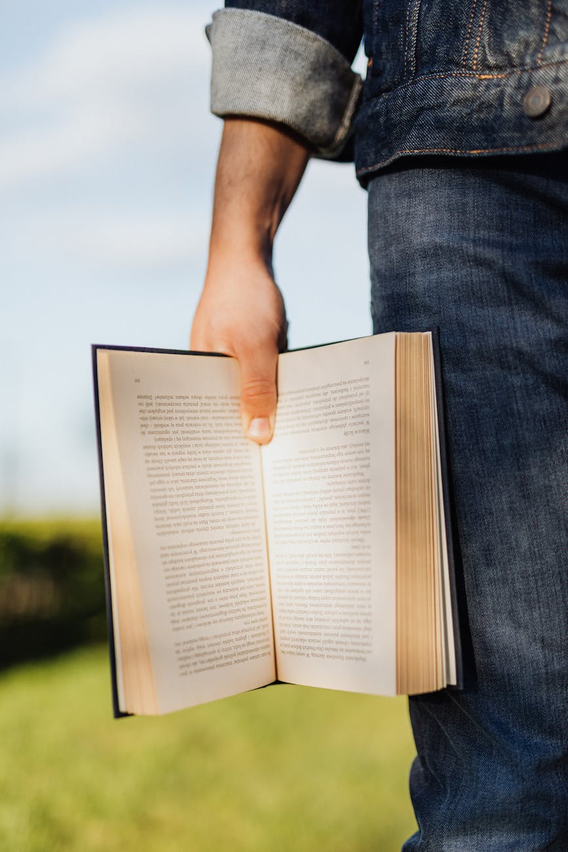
Query: Distance of the jacket cuff from the lens? Give it in cm.
Result: ~73.4 cm
Query: how wide the open book is? Give it in cm.
Result: ~20.4 cm
Query: Ignore everything else; how wide is the dark hardcover? Give it in cm.
Result: ~20.1 cm
Query: Give the true size of the book page @ (193,524) along its longest axis. Give it in cm.
Result: ~20.5 cm
Query: Distance of the open book from the lens? Give it in cm.
Result: ~71.5 cm
